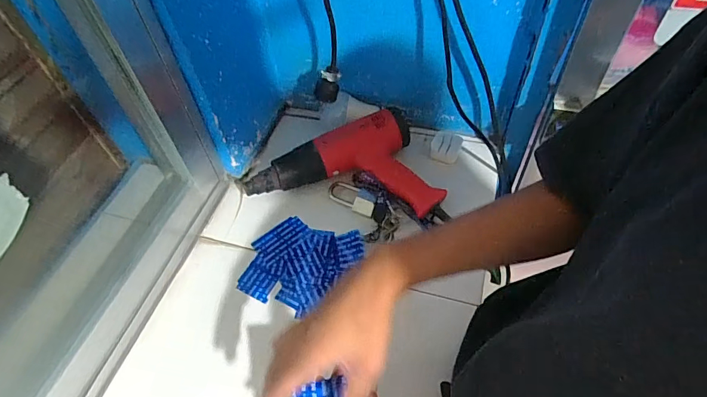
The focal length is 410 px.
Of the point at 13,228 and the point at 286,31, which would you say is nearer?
the point at 13,228

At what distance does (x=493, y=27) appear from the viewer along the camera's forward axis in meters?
0.558

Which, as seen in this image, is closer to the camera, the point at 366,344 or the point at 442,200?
the point at 366,344

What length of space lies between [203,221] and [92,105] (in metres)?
0.245

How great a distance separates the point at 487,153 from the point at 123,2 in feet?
1.777

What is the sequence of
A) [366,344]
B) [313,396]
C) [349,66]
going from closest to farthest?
[366,344], [313,396], [349,66]

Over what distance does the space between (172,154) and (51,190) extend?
28.4 centimetres

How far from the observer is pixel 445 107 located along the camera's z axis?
0.692 meters

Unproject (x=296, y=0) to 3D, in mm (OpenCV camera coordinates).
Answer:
(-87, -300, 628)

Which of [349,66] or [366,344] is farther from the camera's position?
[349,66]

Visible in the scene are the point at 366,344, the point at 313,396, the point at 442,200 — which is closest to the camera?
the point at 366,344

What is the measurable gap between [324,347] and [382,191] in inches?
12.66

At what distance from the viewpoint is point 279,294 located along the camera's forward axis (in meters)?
0.561

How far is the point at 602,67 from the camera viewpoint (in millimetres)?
517

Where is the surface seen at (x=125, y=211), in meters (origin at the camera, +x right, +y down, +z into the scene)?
(-0.365, 0.021, 0.662)

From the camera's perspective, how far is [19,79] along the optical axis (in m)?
0.591

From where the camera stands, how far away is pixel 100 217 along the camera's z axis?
657 mm

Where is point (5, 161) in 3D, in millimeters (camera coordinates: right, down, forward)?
(-524, -56, 623)

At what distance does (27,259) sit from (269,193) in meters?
0.401

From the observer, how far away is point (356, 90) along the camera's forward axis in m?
0.703

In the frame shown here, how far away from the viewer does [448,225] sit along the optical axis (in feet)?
1.254

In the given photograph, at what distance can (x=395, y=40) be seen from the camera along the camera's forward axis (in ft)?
2.049

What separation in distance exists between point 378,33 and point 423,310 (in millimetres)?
405
